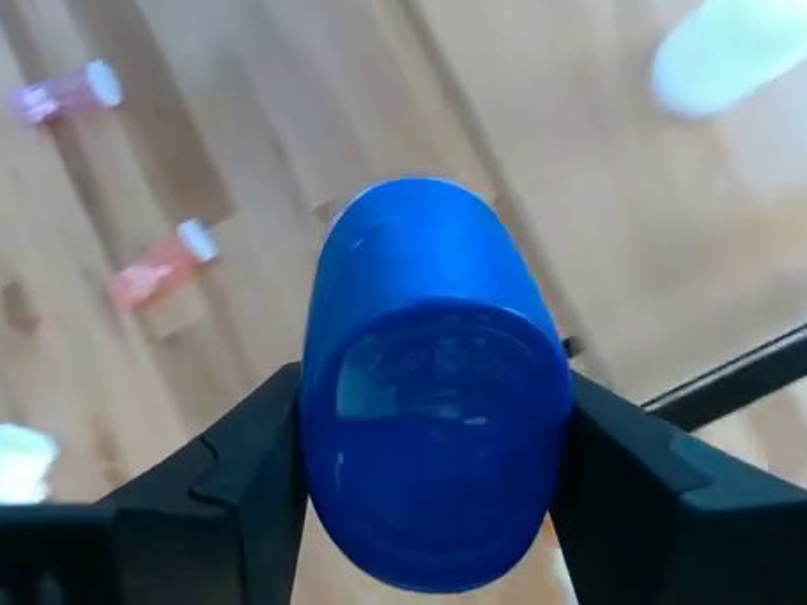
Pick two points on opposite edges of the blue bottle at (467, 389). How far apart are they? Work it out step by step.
Actual span ~ 3.9 cm
Edges: (303, 368), (572, 403)
Span in pixels = sqrt((572 - 303)**2 + (403 - 368)**2) = 271 px
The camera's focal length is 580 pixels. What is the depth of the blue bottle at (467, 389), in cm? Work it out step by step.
Distance = focal length * actual span / span in pixels = 580 * 3.9 / 271 = 8.3 cm
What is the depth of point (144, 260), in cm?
35.8
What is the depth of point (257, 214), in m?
0.359
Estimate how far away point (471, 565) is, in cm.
8.7
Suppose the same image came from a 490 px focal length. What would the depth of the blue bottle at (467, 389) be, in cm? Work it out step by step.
Distance = focal length * actual span / span in pixels = 490 * 3.9 / 271 = 7.1 cm
